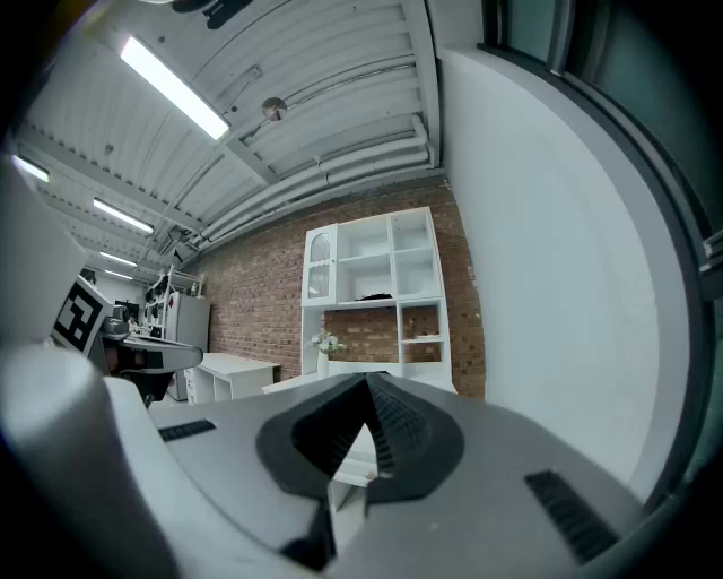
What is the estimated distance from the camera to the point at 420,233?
4.299 ft

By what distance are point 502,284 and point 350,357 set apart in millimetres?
1175

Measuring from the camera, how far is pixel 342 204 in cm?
172.2

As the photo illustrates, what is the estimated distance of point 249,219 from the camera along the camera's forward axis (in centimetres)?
191.8

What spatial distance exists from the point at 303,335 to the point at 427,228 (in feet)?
3.90

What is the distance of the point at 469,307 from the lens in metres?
1.14

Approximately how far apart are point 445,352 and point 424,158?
154.4cm

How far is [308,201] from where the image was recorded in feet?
6.02

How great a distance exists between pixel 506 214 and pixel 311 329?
1.42 m

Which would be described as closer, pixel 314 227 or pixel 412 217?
pixel 412 217

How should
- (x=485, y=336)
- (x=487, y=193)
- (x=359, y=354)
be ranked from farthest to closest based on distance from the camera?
(x=359, y=354), (x=485, y=336), (x=487, y=193)

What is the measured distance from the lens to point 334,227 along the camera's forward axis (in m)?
1.27

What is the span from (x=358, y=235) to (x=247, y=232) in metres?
1.92

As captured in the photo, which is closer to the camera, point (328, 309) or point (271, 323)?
point (328, 309)

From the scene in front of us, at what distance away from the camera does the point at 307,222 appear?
1823 mm

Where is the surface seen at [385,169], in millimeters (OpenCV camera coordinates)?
(201, -1174, 1439)

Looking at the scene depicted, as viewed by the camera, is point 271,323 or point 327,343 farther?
point 271,323

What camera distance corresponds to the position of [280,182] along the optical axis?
1471mm

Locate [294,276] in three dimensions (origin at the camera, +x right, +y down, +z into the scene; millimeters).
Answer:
(-738, -148, 1703)

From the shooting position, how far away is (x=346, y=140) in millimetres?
1423

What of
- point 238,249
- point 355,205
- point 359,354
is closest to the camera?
point 359,354

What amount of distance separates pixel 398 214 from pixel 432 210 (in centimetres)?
46.9

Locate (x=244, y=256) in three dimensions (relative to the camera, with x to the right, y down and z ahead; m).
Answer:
(-1.698, -0.488, 2.095)
